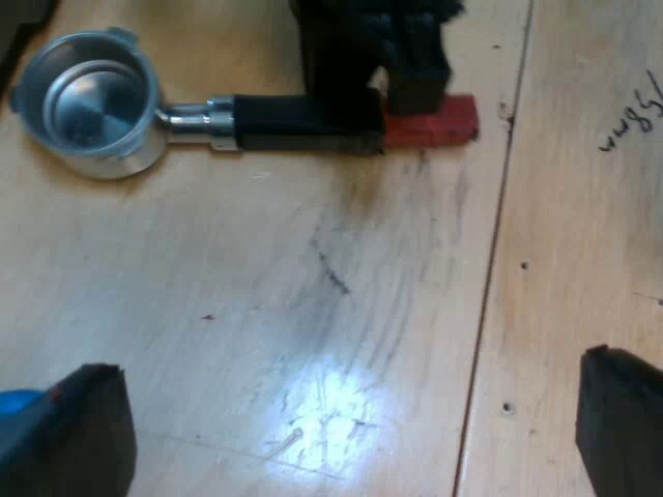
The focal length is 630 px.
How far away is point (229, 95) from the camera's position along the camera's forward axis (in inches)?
11.86

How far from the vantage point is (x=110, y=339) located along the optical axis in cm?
27.6

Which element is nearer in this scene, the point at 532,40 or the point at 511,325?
the point at 511,325

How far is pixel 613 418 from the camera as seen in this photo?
0.106m

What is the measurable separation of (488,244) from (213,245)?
134 millimetres

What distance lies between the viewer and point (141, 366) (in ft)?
0.898

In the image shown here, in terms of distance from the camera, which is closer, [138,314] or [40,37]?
[138,314]

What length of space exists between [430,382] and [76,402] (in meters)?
0.205

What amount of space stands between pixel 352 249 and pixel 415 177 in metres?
0.052

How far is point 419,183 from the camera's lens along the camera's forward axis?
31.8cm

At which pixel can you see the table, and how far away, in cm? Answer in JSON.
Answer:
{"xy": [207, 311], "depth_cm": 28.5}

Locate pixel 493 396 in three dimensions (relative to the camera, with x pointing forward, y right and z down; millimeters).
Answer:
(285, 70, 60)

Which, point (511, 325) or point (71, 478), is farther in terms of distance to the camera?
point (511, 325)

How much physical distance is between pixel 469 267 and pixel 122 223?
166 millimetres

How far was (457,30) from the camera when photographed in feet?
1.160

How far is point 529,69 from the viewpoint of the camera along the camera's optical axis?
349 millimetres

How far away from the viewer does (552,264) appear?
310mm

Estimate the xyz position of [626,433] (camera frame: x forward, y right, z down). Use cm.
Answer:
(10.2, 4.6, 2.7)
